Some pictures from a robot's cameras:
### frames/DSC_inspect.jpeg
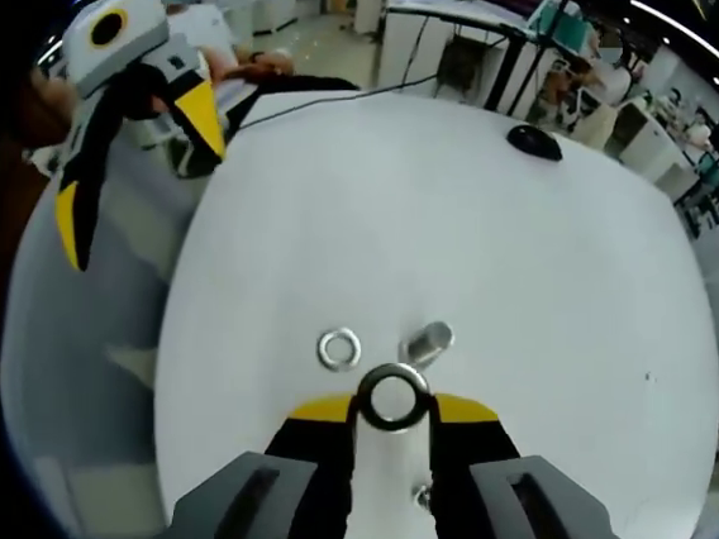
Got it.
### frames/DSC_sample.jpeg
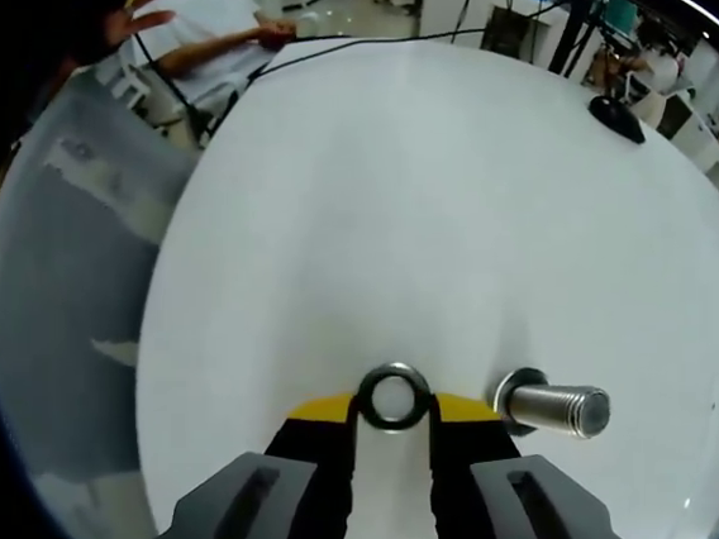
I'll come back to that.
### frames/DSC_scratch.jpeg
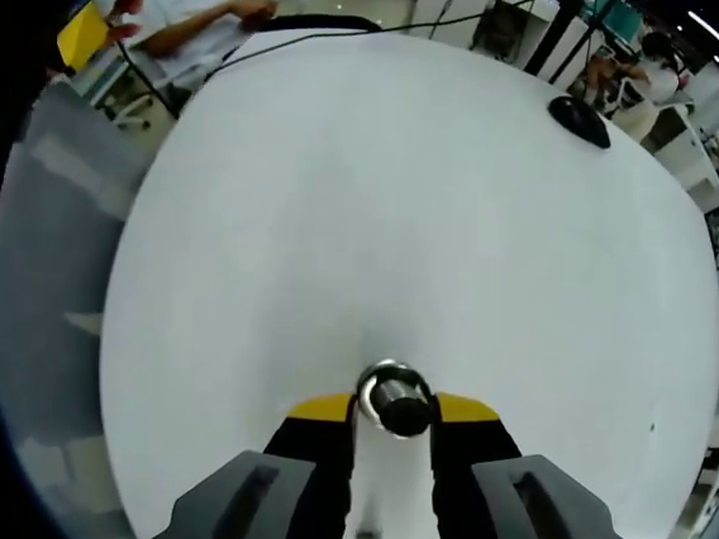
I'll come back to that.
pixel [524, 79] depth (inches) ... 10
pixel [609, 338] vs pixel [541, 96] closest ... pixel [609, 338]
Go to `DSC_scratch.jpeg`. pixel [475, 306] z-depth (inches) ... 6
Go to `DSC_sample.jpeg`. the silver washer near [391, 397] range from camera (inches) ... 5
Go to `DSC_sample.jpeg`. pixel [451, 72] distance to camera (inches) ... 9
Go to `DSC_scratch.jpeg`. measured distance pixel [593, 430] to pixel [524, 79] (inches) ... 17
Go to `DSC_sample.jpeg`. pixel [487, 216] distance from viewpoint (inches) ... 6
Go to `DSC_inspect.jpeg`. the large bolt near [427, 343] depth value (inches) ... 6
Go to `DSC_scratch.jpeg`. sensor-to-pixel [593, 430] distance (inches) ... 5
